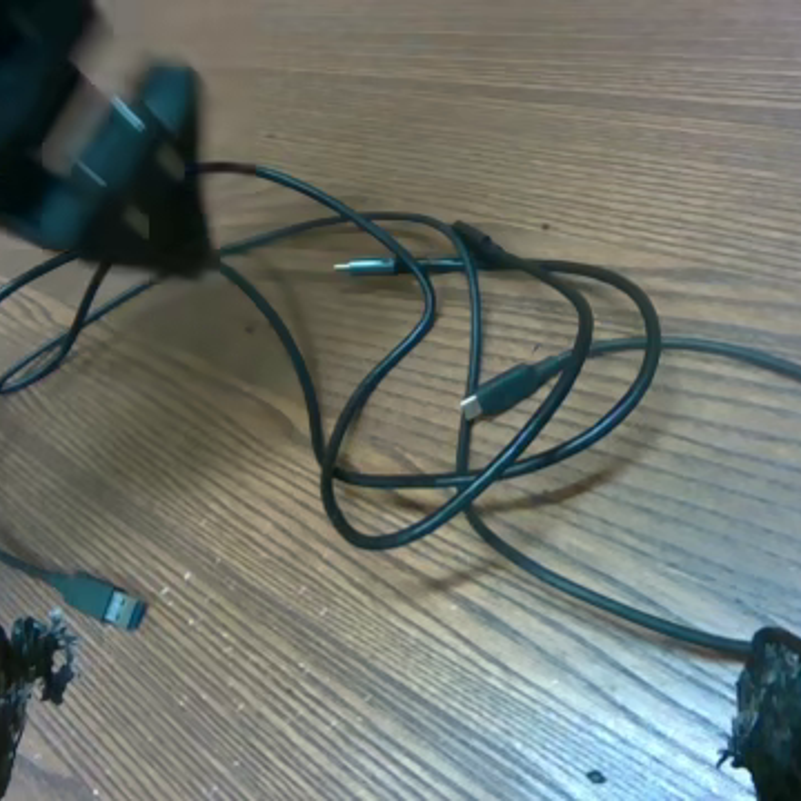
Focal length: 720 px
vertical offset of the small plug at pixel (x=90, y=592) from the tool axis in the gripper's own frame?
down 12.8 centimetres

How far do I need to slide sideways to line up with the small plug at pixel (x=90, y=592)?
left 12.7 centimetres

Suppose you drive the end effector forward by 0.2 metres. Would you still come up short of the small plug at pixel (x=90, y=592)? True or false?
false

